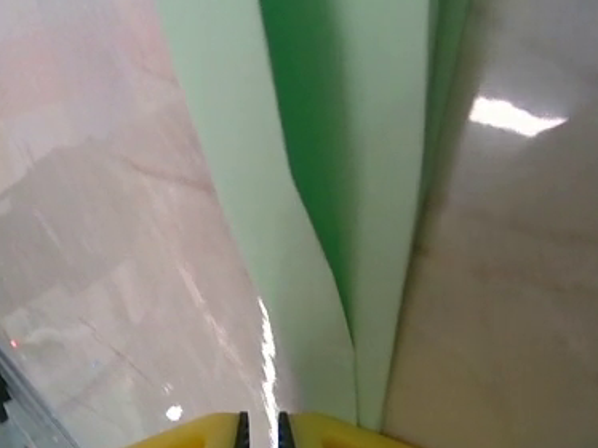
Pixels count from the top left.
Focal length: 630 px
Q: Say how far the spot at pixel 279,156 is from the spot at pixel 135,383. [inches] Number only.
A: 4.1
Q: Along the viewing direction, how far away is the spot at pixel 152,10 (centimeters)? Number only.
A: 7.8
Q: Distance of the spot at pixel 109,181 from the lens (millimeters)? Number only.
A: 111
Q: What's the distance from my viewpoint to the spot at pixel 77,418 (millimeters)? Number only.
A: 229
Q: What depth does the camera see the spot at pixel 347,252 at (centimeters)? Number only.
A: 6.9
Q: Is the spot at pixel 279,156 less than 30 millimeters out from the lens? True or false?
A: False.
